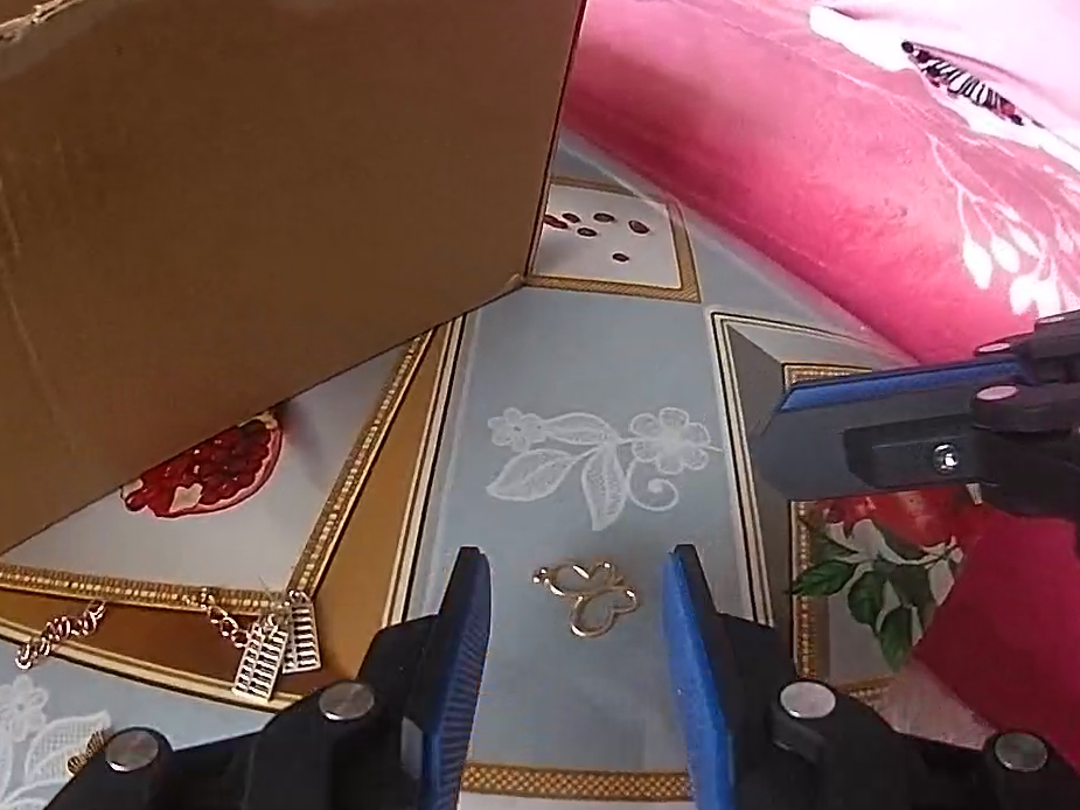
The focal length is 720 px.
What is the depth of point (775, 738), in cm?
7.5
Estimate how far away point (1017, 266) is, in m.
0.252
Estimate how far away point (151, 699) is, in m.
0.111
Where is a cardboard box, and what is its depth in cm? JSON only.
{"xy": [109, 213], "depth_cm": 10.2}
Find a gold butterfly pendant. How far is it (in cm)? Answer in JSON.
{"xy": [587, 600], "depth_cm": 14.7}
